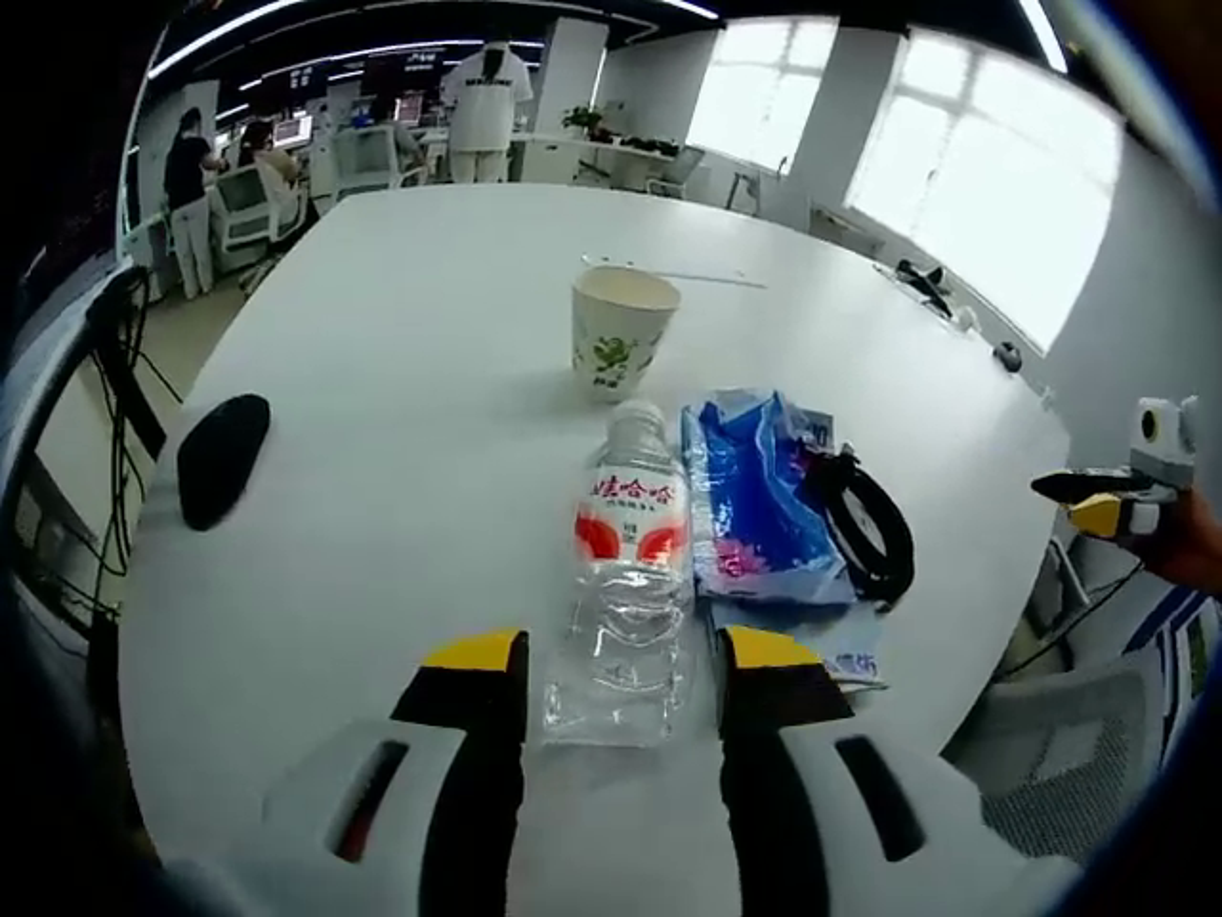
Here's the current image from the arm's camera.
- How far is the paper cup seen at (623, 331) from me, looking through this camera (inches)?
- ~9.5 inches
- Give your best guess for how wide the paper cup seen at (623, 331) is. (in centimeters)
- ~6.0 centimeters
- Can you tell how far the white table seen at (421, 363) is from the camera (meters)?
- ~0.276 meters
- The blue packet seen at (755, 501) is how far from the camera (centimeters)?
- ~21.0 centimeters
